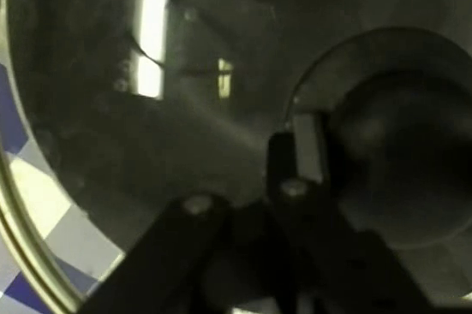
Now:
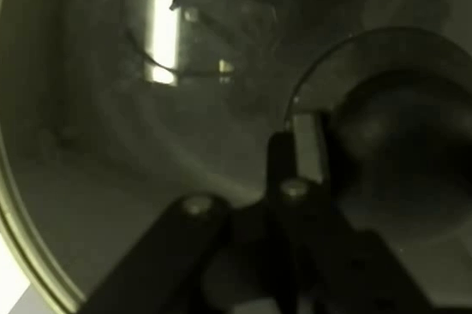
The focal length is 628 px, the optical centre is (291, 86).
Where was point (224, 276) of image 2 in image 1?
on the gripper
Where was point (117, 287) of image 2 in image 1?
on the gripper
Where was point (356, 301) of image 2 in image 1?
on the gripper
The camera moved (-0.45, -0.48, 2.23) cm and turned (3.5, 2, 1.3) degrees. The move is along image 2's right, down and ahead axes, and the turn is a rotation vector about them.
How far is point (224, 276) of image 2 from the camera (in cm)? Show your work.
Match in image 1: it moves with the camera, so can't triangulate
Depth: about 11.6 cm
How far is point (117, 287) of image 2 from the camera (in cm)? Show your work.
Match in image 1: it moves with the camera, so can't triangulate
Depth: about 9.8 cm
